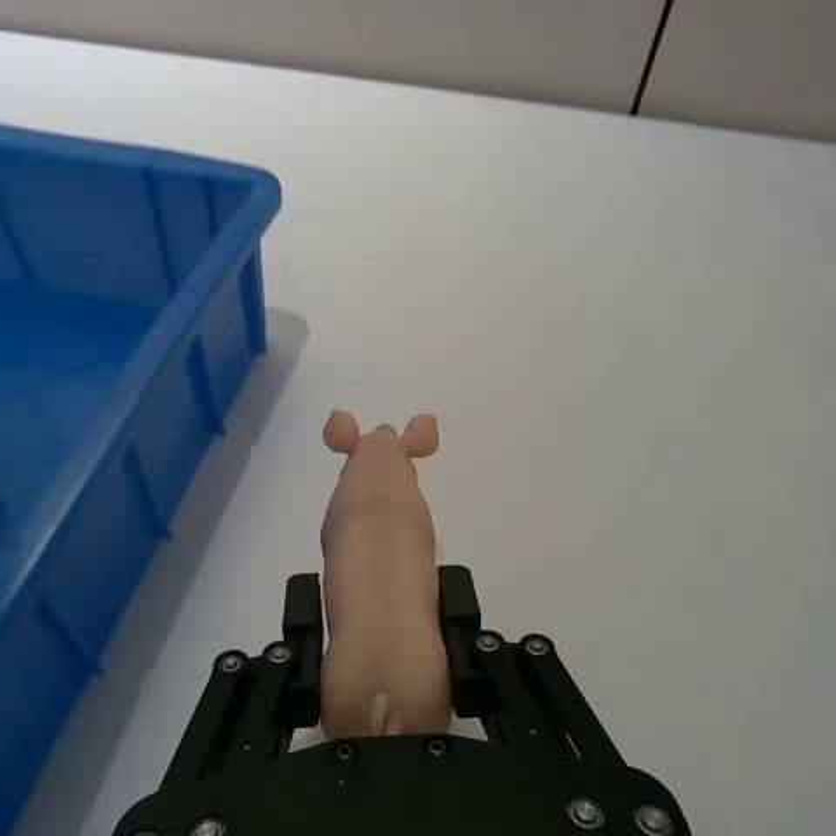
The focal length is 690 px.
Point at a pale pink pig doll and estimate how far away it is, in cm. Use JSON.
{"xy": [387, 687], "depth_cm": 14.0}
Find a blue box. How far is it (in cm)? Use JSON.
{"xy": [58, 288], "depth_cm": 30.6}
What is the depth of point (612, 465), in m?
0.26
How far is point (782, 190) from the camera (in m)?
0.38
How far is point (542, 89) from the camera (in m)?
0.45
